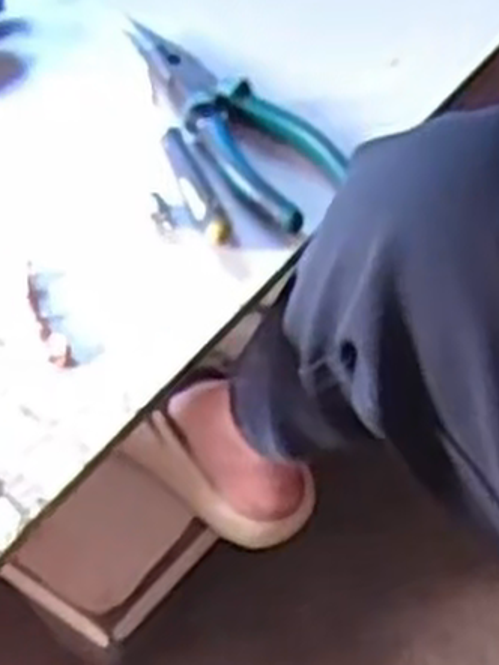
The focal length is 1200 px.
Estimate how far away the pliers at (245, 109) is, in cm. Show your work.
Edge pixels: (130, 19), (338, 183)
Real size across the view ≈ 14.9 cm
Size in the image = √((338 - 130)² + (183 - 19)²) = 265 px
Depth = focal length · real size / size in the image = 1200 · 14.9 / 265 = 67.5 cm
